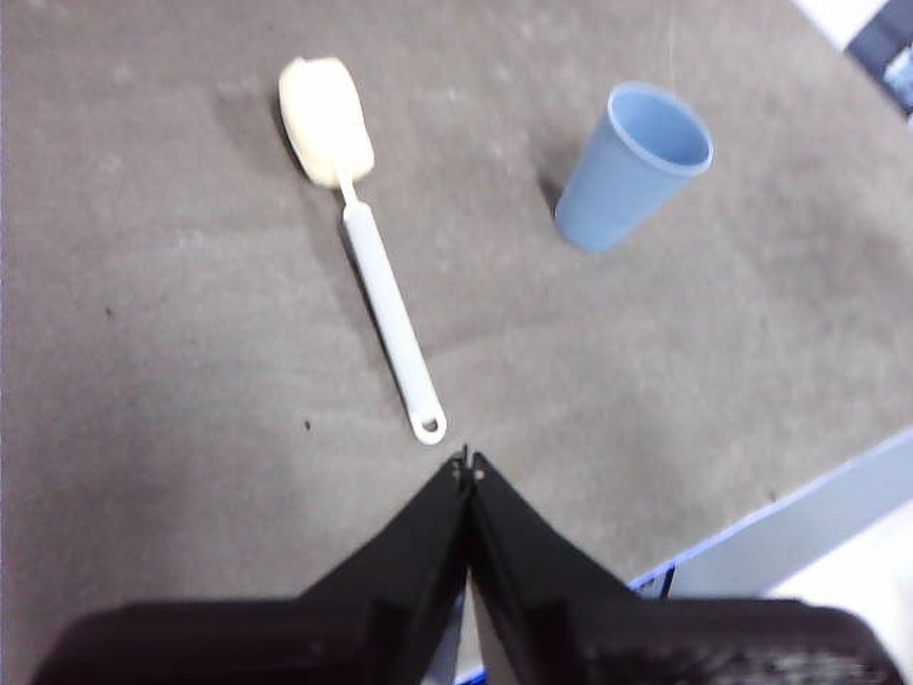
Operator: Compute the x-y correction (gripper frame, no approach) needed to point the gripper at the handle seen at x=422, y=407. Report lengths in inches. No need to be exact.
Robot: Left: 1 in and down: 4 in.
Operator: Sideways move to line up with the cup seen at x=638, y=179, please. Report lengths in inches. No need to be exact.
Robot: Right: 4 in.
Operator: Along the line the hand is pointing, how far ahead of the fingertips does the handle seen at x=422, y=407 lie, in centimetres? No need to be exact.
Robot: 23 cm.
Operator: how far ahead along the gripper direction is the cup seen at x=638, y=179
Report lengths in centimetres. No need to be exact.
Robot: 32 cm.
